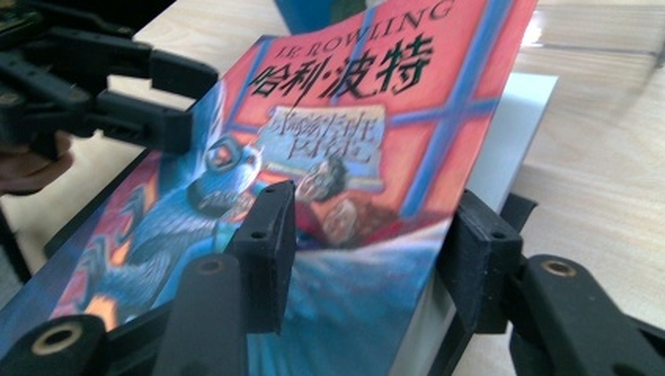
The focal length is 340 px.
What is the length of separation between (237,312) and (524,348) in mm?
55

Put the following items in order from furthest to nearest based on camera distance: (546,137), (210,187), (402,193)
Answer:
1. (546,137)
2. (210,187)
3. (402,193)

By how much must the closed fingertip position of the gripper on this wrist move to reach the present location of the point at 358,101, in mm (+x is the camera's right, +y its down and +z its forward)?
(1, -38, 11)

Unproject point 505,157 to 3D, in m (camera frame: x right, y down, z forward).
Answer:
(0.060, -0.010, 0.117)

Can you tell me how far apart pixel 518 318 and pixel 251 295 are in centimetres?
5.5

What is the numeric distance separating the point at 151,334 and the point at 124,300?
0.226ft

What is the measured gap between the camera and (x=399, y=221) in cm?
8.7

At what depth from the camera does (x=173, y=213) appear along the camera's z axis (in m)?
0.151

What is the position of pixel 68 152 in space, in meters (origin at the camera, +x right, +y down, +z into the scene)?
(-0.161, -0.021, 0.207)

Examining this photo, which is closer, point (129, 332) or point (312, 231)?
point (129, 332)

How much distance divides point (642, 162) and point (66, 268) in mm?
267

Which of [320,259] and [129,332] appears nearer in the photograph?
[129,332]

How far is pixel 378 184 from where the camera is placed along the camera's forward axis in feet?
0.311

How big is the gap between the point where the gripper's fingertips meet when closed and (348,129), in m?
0.027

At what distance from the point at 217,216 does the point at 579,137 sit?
17.7 centimetres

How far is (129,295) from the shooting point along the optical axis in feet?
0.389

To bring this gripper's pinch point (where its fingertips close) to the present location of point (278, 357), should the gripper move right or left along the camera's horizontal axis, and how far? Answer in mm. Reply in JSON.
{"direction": "left", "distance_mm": 22}

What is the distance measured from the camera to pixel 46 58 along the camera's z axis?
184 mm

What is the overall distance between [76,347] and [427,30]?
0.125 meters

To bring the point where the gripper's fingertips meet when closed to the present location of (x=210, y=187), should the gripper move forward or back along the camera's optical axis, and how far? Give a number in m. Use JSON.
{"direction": "forward", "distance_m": 0.040}

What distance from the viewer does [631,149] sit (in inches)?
6.20

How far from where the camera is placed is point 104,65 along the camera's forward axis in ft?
0.642

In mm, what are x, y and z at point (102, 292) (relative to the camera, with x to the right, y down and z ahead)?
(-90, 41, 132)

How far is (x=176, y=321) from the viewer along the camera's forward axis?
53mm

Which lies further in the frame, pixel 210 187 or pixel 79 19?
pixel 79 19

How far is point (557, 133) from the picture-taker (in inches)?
6.84

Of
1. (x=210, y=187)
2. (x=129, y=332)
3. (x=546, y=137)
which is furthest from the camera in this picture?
(x=546, y=137)
